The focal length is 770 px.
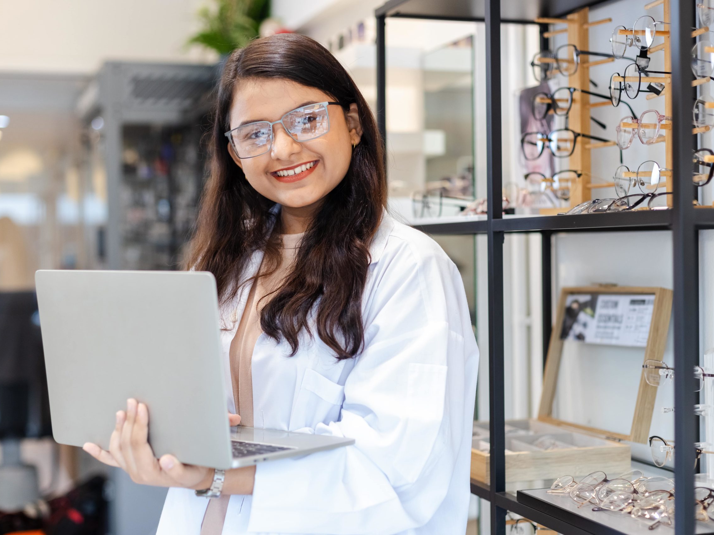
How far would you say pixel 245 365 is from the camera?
4.34 feet

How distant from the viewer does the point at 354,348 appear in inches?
48.0

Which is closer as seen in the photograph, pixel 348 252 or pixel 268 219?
pixel 348 252

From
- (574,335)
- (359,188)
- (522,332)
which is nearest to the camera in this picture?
(359,188)

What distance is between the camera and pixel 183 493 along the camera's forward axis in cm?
135

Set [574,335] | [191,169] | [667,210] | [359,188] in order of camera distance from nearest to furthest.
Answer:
[667,210], [359,188], [574,335], [191,169]

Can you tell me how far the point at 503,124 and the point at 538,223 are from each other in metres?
0.98

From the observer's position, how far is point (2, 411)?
4269 mm

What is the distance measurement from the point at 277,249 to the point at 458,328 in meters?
0.41

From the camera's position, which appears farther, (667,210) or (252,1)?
(252,1)

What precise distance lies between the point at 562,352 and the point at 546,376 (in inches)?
3.1

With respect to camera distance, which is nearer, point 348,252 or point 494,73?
point 348,252

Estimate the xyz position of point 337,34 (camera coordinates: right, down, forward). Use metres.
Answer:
(-0.09, -1.08, 3.57)

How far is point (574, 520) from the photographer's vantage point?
4.40 ft

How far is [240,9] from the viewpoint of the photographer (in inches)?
169

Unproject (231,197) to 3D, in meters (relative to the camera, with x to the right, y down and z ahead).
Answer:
(-0.25, -0.14, 1.56)

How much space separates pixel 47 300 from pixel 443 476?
68 centimetres

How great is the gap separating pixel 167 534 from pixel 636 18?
1480 millimetres

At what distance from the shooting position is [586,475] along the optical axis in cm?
160

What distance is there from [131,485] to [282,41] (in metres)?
3.23

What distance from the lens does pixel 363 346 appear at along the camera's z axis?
1.22 m

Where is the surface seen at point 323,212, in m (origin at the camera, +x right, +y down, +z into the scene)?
(-0.06, -0.10, 1.41)

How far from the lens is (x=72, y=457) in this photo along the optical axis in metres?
4.46
